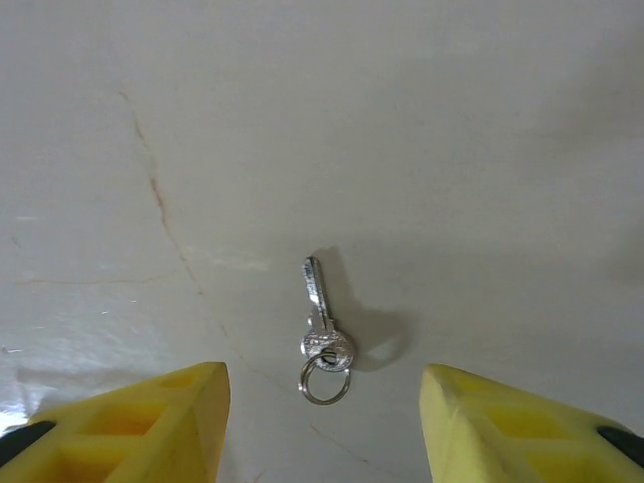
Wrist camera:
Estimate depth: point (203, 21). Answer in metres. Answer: Around 0.092m
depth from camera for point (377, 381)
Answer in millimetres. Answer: Around 113mm
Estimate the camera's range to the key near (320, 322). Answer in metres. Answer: Around 0.110m
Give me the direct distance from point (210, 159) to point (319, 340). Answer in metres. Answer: Around 0.058m
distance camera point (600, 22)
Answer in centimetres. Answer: Around 7.4cm
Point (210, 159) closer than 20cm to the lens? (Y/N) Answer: Y
